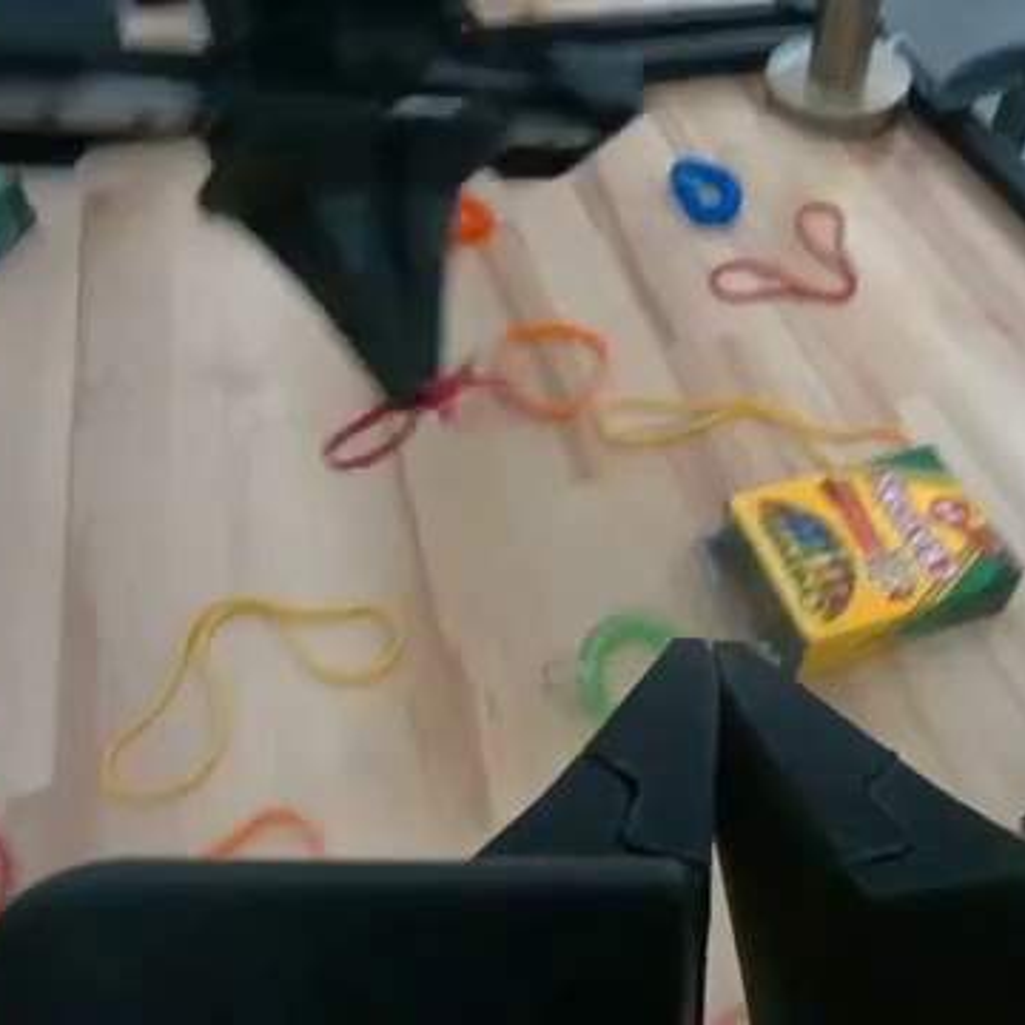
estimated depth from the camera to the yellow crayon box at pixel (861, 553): 357 mm
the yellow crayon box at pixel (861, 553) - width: 73 mm
